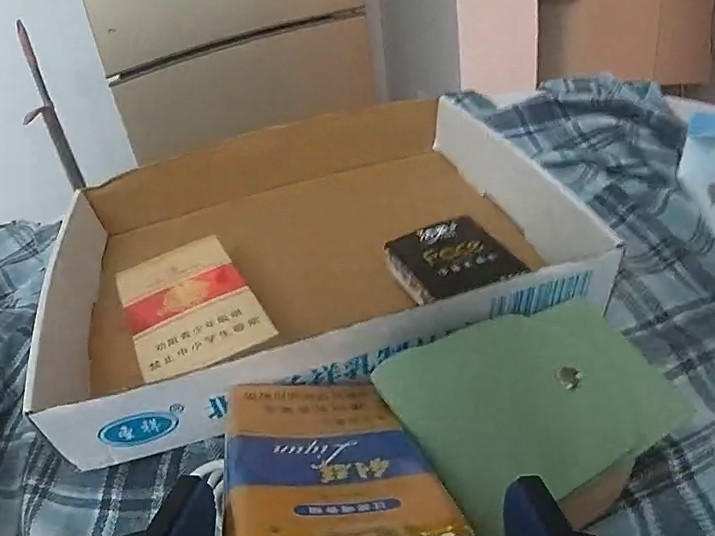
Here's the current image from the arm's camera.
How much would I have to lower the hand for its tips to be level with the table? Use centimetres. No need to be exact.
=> 4
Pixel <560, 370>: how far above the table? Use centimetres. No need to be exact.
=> 2
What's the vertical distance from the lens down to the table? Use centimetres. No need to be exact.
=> 16
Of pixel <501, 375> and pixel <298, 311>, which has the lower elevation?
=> pixel <298, 311>
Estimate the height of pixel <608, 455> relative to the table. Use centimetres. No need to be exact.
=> 2
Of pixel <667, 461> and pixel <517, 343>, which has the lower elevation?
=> pixel <667, 461>
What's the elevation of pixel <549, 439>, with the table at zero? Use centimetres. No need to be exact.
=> 2
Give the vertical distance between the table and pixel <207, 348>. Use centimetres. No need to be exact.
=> 2
